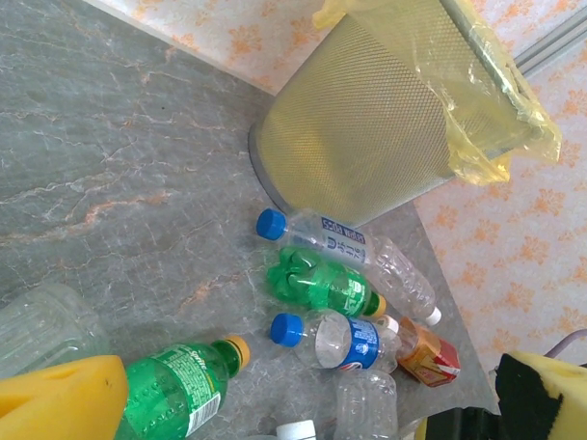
**What's the sideways direction that gets the gripper clear of the blue label at x=362, y=343?**
left

**is the red label at x=424, y=353 close enough for the fingertips if they can only reach 7 inches? Return a boolean.**
false

**Which way across the photo must the yellow cap at x=239, y=350 be dragged so that it reaches the blue label at x=362, y=343? Answer right or left.**
right

